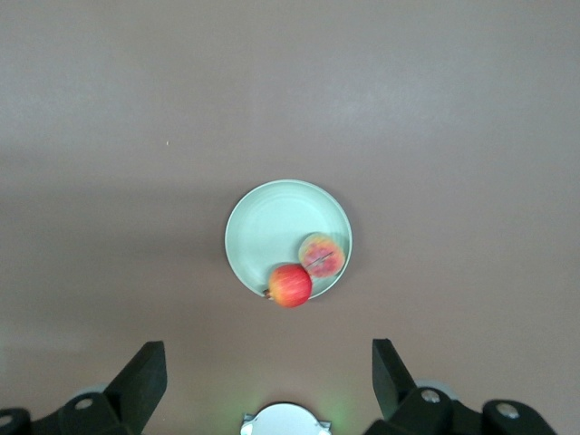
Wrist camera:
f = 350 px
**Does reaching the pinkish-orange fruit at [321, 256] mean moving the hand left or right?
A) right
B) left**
A) right

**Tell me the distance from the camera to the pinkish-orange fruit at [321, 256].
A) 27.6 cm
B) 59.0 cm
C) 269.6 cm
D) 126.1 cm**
B) 59.0 cm

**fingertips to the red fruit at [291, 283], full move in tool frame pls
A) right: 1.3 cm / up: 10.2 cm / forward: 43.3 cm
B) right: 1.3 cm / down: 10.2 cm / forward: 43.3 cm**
B) right: 1.3 cm / down: 10.2 cm / forward: 43.3 cm

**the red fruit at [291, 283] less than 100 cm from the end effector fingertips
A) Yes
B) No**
A) Yes

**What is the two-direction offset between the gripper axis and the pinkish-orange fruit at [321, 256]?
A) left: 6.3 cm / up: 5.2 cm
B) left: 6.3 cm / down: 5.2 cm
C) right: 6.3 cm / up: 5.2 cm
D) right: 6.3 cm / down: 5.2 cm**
D) right: 6.3 cm / down: 5.2 cm

